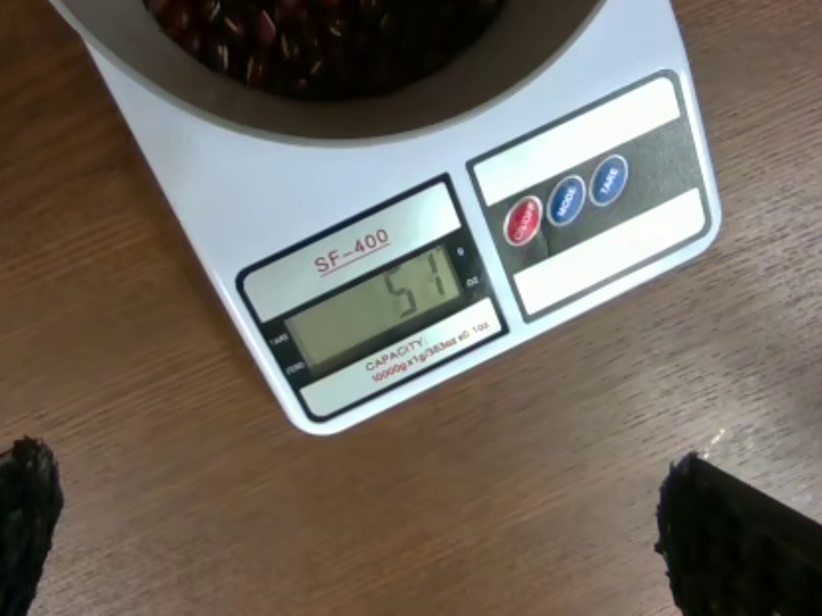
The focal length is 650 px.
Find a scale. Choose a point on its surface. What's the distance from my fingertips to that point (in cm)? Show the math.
Where the fingertips would meet: at (365, 488), depth ≈ 9.5 cm
Scale: at (399, 256), depth ≈ 19.0 cm
Forward = object depth − fingertip depth = 19.0 − 9.5 = 9.5 cm
Right of the fingertips ≈ 0.9 cm
Down from the fingertips ≈ -3.5 cm
Total distance = √(forward² + right² + down²) = √(9.5² + 0.9² + (-3.5)²) = 10.2 cm
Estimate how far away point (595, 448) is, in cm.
23.4
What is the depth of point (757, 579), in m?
0.075
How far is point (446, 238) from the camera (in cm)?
19.1
